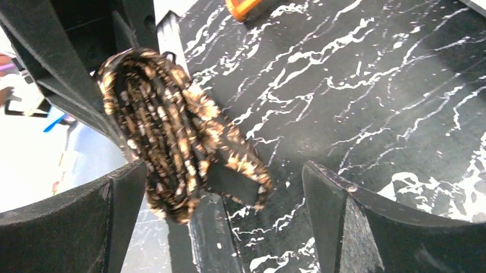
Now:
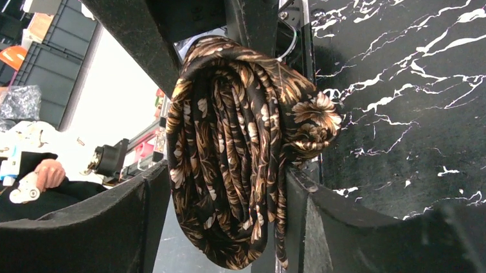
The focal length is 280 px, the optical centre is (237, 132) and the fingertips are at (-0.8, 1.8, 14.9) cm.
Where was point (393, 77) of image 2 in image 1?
[259, 108]
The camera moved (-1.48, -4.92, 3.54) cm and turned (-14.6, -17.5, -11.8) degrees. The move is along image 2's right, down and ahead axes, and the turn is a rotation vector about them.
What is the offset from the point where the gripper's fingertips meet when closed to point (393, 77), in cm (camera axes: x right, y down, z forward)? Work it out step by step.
Match in image 1: (259, 108)
Lens distortion: small
Corrected for the turn = (259, 108) rotated by (14.6, 17.5, 11.8) degrees = (367, 43)
Disparity in y = 43 - 77 = -34 px
Pixels from centre = 43 - 132 = -89 px
Depth = (focal length × move down - pixels from centre × move ahead) / disparity = (280 × (-4.92) - (-89) × 3.54) / (-34) = (-1377.6 - (-315.06)) / (-34) = -1062.54 / (-34) = 31.3 cm
Right of the camera ≈ 17.7 cm
Down from the camera ≈ -6.2 cm
From the fingertips = (right, down, depth) - fingertips = (17.7, -6.2, 31.3) - (-0.8, 1.8, 14.9) = (18.5, -8.0, 16.4) cm
Would closing now pinch that exact spot? no
